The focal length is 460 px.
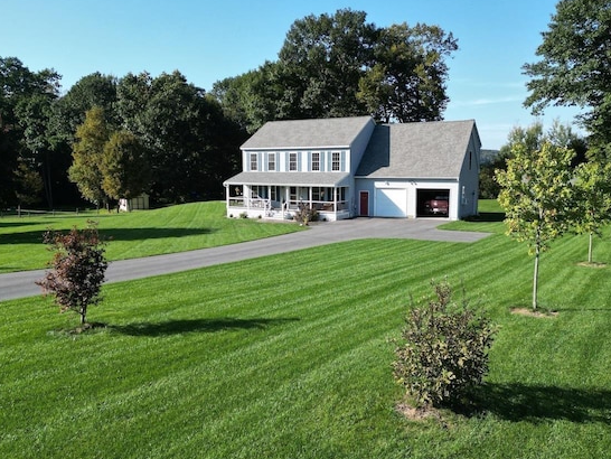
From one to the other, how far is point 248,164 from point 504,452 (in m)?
40.9

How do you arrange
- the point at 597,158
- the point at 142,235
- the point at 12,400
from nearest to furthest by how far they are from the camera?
the point at 12,400 → the point at 142,235 → the point at 597,158

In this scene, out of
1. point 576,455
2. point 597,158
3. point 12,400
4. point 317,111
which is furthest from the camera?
point 317,111

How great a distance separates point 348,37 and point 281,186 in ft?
84.5

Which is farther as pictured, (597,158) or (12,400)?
(597,158)

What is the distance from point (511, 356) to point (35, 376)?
330 inches

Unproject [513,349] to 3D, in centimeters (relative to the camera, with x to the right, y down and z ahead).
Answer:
(404, 234, 897)

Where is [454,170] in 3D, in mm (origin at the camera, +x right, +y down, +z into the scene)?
(11584, -4565, 35697)

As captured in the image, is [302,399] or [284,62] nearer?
[302,399]

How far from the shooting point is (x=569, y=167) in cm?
1247

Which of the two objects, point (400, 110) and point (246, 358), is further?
point (400, 110)

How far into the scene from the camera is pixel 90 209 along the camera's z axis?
64.3m

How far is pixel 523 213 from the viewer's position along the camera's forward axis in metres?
11.6

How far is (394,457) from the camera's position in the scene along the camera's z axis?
18.2ft

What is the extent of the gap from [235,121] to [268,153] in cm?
2676

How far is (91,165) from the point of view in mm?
53293

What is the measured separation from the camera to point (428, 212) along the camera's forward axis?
3769cm

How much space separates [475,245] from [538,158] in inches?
444

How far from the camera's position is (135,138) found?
53407 mm

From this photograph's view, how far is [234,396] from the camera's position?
7.07 meters

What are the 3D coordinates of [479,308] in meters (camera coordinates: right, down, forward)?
(4.50, 2.04, 11.94)

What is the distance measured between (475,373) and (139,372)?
5459 mm

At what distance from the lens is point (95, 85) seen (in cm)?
7540
